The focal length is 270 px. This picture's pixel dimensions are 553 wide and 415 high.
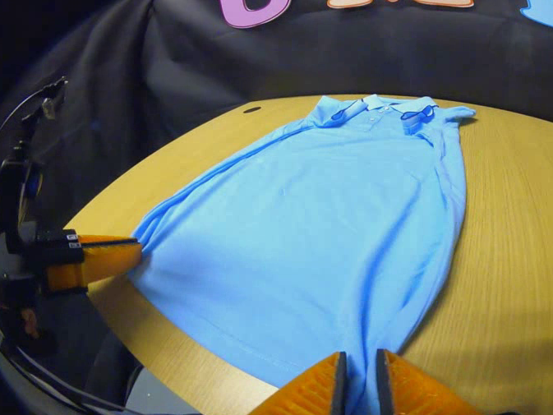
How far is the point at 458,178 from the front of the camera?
0.717 ft

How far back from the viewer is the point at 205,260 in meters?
0.231

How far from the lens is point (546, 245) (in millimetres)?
125

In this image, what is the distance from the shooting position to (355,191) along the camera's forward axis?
0.829 ft

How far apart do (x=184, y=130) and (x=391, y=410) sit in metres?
1.130

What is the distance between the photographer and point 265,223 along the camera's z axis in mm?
247

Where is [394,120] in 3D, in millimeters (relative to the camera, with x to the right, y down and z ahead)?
(188, -179, 401)

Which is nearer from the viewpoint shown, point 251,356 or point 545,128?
point 251,356

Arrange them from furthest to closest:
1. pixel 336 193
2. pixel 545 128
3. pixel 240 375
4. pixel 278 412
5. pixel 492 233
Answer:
pixel 545 128
pixel 336 193
pixel 492 233
pixel 240 375
pixel 278 412

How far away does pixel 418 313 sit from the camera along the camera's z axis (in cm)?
12.5

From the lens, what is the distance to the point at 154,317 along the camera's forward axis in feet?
0.651

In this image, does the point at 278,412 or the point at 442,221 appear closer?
the point at 278,412

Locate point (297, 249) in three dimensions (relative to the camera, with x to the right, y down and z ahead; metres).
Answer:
(0.017, 0.038, 0.208)

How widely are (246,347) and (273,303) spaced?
1.57 inches

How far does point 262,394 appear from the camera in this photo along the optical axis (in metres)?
0.120

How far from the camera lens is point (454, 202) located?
19.1 centimetres

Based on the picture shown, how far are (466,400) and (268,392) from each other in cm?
11.5

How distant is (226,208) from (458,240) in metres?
0.233

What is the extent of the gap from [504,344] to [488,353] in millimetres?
13

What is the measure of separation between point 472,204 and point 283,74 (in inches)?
27.49

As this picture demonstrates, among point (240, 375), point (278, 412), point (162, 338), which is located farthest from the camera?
point (162, 338)

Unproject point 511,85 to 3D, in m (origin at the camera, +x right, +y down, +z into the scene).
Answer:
(0.494, -0.371, 0.371)

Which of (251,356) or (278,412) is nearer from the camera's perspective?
(278,412)
